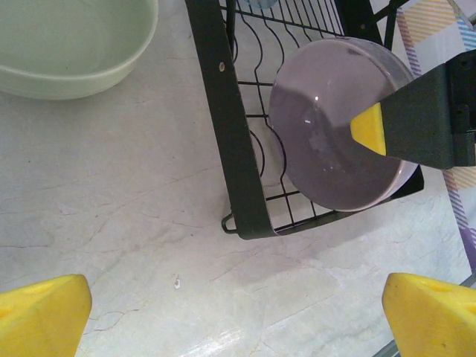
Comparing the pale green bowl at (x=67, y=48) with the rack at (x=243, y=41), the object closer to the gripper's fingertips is the pale green bowl.
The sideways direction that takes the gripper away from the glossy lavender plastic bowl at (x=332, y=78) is left.
